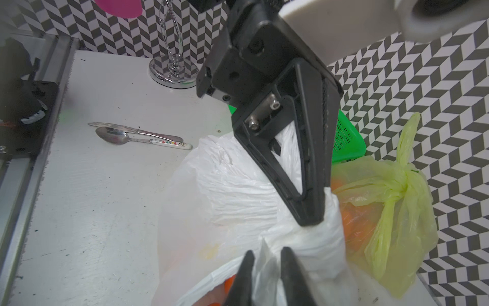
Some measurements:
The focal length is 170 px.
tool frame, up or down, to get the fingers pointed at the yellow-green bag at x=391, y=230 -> down
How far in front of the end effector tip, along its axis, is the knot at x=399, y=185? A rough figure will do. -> 189 mm
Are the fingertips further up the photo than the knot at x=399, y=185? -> no
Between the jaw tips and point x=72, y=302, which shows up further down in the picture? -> point x=72, y=302
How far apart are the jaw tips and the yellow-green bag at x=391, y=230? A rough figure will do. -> 290 mm
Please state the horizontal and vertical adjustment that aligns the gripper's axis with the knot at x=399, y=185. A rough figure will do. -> right 247 mm, down 83 mm
